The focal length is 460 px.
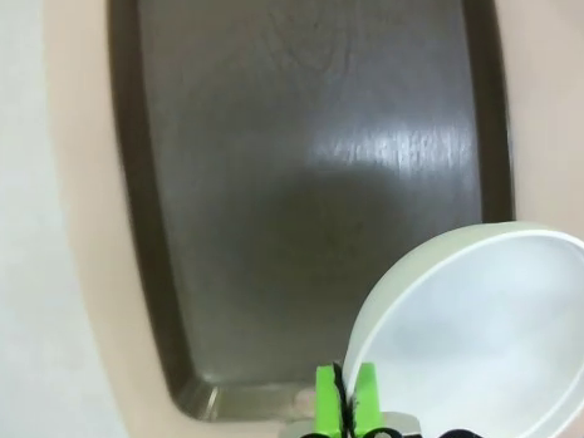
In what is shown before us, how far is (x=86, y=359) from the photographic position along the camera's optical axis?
384 millimetres

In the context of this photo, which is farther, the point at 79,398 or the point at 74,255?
the point at 79,398

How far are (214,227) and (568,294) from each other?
0.859ft

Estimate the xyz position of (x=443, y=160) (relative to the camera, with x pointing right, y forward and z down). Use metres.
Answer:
(0.114, 0.328, -0.045)

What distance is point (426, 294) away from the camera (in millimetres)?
148

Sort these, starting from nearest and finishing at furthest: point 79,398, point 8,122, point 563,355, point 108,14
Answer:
point 563,355
point 108,14
point 8,122
point 79,398

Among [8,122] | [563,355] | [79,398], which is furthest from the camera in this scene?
[79,398]

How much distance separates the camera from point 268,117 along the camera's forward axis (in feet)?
1.08

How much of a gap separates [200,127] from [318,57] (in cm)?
10.2

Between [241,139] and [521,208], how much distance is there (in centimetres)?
22.7

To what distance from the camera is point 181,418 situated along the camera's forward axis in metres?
0.39

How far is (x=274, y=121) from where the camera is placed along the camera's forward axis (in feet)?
1.08

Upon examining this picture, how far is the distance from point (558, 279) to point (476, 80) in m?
0.22

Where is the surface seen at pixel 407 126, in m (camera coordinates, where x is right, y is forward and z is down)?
(0.085, 0.325, -0.069)

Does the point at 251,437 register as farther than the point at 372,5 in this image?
Yes

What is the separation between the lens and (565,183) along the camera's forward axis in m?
0.33

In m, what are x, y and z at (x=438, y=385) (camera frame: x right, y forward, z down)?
(0.055, 0.159, 0.064)

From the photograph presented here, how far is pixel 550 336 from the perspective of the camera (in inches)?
5.80

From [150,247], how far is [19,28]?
9.23 inches

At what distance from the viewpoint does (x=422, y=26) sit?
311 millimetres

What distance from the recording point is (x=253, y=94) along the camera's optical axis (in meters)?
0.33

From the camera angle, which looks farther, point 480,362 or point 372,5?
point 372,5

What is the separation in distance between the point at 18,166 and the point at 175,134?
0.16 meters
